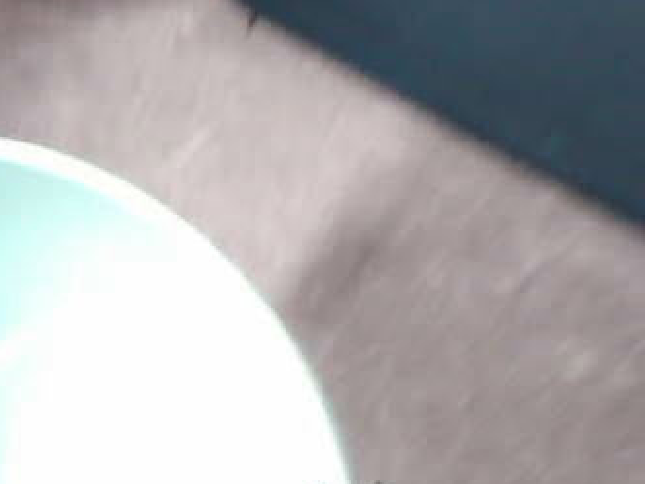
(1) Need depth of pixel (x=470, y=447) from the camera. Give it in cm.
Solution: 22.9cm.
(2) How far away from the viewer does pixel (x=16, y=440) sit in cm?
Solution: 16.8cm.
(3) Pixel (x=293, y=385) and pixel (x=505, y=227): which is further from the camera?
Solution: Pixel (x=505, y=227).
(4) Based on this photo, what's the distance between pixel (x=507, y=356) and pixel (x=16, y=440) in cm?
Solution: 12.6cm.
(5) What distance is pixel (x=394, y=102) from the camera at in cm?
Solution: 26.1cm.
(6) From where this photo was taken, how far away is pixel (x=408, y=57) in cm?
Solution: 26.0cm.
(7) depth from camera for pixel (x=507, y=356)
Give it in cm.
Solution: 23.3cm.
